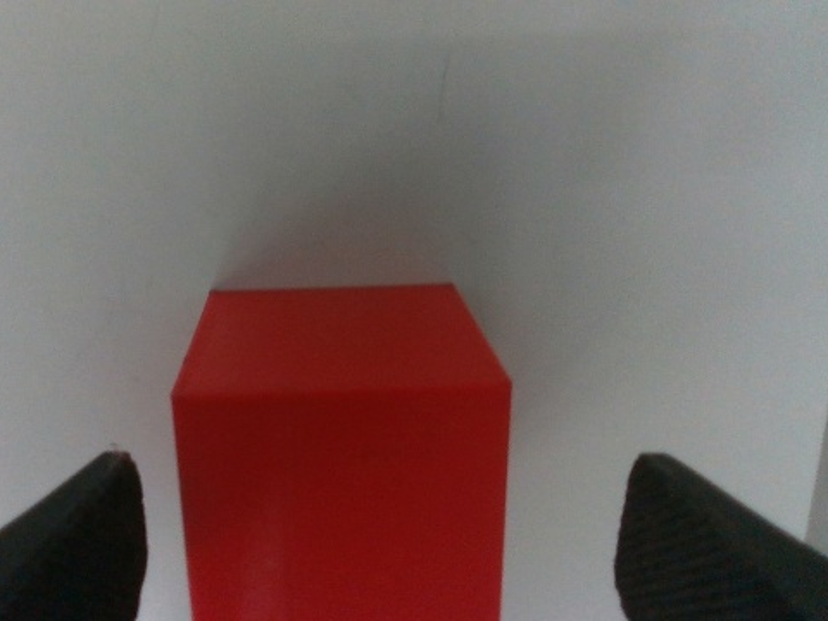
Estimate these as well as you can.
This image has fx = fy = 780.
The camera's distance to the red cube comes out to 11.7 centimetres.
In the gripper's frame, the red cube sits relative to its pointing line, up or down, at 1.0 centimetres up.
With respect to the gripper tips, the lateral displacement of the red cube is 0.7 centimetres to the left.
